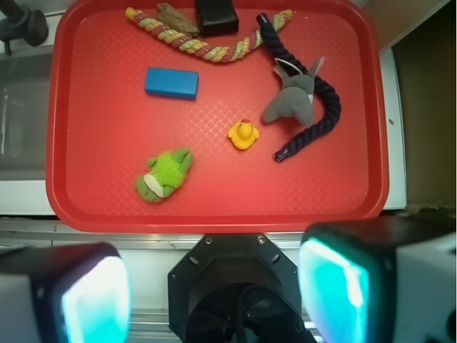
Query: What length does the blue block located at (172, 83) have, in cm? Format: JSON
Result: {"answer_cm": 6.0}
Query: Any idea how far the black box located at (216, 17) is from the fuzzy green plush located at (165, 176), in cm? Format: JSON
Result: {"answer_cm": 19.9}
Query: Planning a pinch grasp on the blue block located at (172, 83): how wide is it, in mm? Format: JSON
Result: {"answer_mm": 32}
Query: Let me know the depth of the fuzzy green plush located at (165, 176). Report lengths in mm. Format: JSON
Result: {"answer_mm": 248}
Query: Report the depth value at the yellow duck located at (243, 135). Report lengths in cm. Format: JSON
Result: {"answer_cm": 26.4}
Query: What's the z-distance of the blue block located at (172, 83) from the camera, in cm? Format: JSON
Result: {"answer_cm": 27.2}
